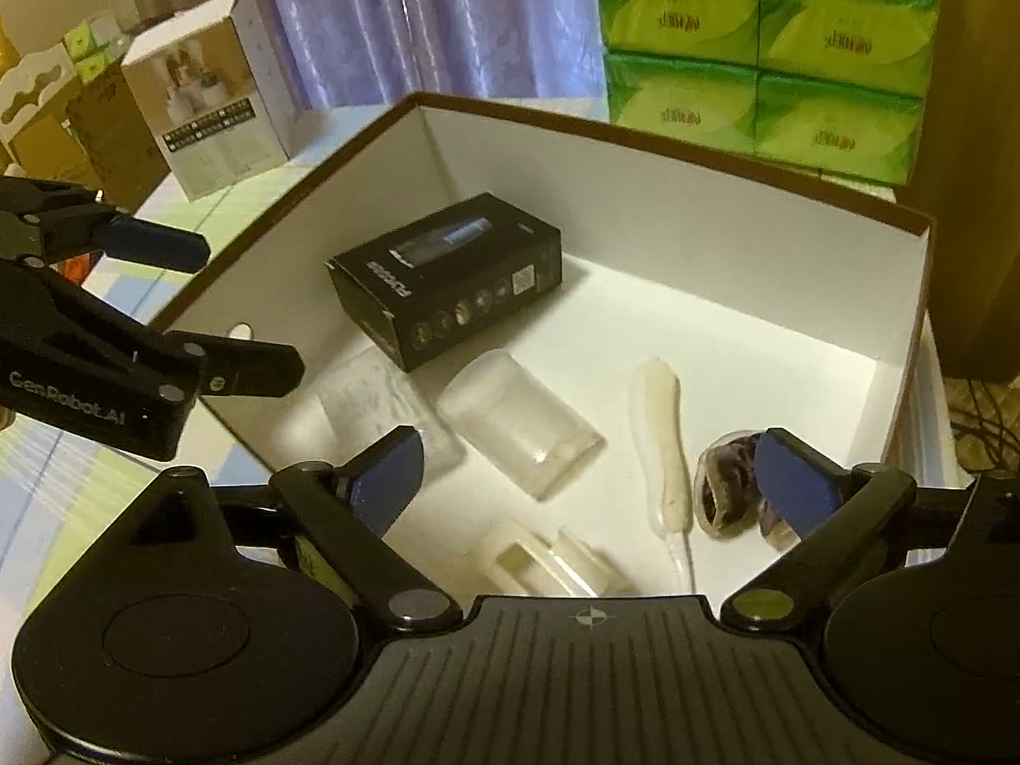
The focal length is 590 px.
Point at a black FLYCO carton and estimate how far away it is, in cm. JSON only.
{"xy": [447, 278], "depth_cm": 32.8}
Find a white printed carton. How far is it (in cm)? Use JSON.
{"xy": [215, 93], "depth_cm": 46.9}
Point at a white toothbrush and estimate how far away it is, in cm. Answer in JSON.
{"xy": [659, 435], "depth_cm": 31.3}
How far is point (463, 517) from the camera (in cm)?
29.7
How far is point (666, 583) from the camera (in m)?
0.265
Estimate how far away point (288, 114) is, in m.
0.577
